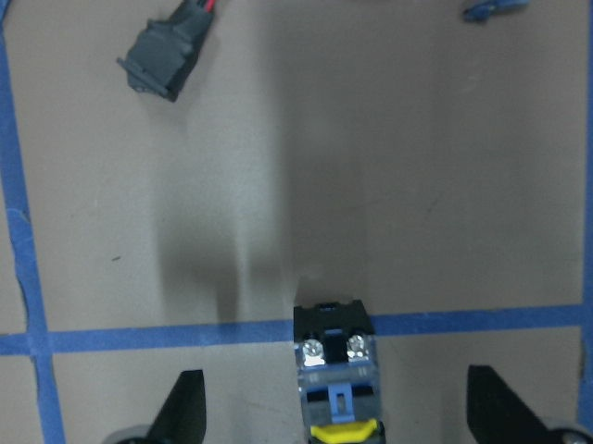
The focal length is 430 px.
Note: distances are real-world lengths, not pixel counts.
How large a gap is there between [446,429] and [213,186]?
0.151m

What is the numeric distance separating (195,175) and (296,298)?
0.221 ft

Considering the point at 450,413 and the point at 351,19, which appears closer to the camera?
the point at 351,19

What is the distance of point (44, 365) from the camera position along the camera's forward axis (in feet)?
0.621

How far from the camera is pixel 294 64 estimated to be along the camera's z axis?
0.170 m

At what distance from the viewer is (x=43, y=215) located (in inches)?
7.03

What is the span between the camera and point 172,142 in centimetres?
17.4

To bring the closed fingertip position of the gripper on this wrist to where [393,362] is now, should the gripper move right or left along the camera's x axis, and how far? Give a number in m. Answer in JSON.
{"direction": "right", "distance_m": 0.029}

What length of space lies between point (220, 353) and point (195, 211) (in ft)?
0.209

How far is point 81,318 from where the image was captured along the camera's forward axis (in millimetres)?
186

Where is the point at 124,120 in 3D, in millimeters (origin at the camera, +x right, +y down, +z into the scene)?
(-70, -41, 173)

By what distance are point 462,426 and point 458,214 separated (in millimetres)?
98

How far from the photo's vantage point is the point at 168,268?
0.599 feet

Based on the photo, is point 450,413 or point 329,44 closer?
point 329,44

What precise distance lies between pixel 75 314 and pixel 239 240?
0.078 metres

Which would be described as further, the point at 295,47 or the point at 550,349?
the point at 550,349

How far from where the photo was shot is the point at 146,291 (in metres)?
0.184

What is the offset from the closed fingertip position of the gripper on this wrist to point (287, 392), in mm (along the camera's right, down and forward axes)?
(-18, 18, 32)

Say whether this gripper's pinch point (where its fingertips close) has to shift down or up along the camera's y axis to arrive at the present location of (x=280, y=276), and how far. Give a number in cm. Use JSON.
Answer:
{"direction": "up", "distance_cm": 3.5}

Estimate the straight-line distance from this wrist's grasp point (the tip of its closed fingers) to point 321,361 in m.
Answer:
0.012

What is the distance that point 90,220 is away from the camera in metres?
0.179

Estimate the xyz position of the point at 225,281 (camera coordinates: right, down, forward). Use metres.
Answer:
(-0.031, 0.025, 0.184)

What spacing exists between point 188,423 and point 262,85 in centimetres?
12.3

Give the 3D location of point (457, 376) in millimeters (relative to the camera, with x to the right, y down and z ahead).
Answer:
(70, 68, 191)

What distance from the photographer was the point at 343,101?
0.565 ft
